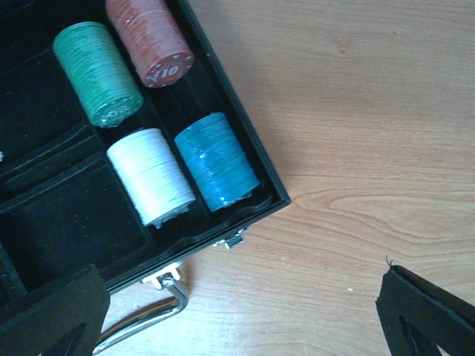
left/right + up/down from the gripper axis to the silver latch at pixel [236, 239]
left: 0.4 centimeters / down: 5.2 centimeters
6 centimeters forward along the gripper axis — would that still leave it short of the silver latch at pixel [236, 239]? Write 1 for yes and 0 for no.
1
